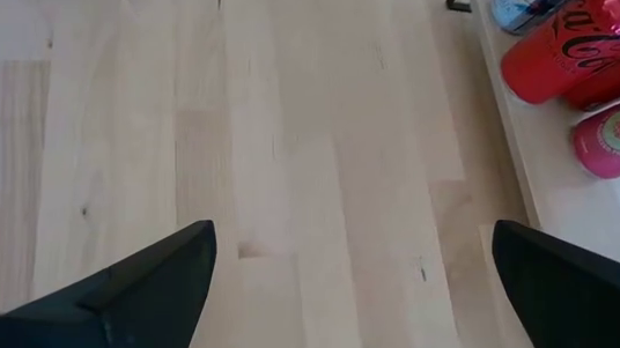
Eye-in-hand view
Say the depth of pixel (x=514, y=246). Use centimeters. 9.5
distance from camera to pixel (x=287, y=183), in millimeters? 336
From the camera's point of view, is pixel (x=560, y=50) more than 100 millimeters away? yes
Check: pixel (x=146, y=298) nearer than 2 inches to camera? no
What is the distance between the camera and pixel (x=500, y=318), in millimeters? 347
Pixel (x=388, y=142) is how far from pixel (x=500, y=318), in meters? 0.198
